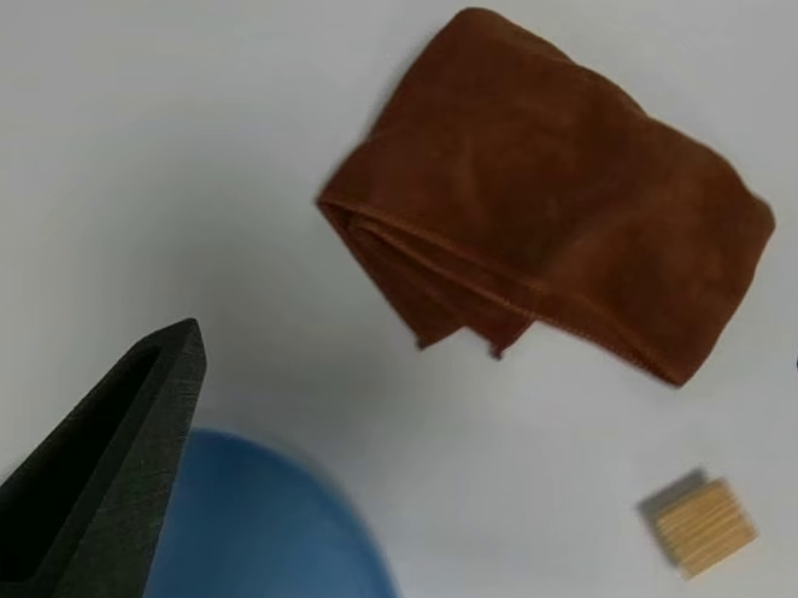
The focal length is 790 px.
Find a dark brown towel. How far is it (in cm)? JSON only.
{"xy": [524, 205], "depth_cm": 36.6}
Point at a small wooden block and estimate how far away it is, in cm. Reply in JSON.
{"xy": [700, 525], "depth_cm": 33.6}
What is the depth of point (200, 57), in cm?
40.4
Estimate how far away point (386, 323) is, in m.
0.37
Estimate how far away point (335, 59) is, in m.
0.41
